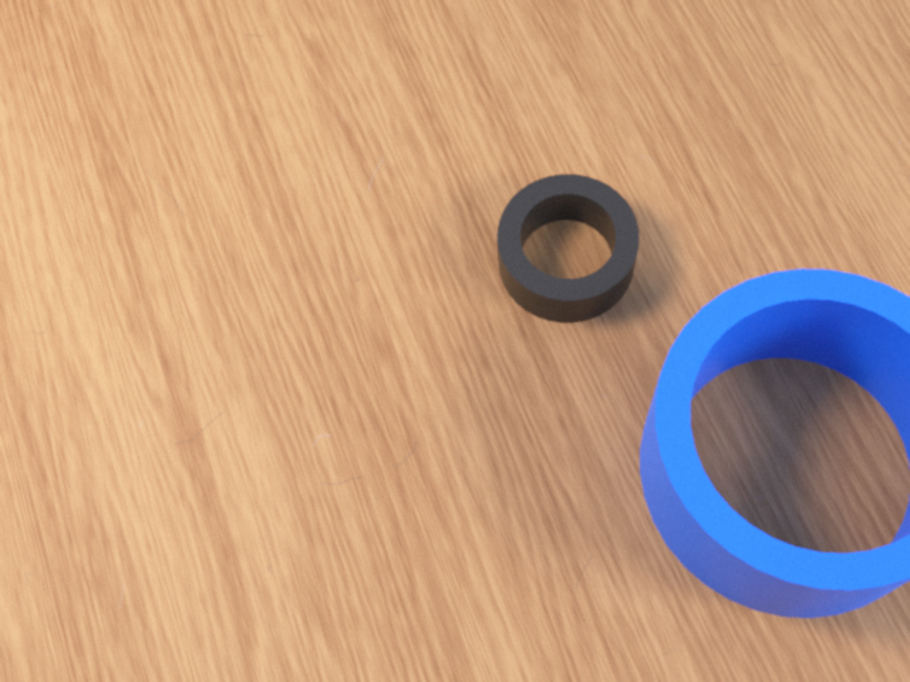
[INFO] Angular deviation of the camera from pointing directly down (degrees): 22
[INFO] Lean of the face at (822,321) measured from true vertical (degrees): 0
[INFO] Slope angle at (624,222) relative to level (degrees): 0
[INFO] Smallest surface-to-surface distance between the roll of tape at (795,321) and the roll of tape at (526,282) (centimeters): 3.1
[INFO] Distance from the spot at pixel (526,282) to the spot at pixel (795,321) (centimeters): 8.6
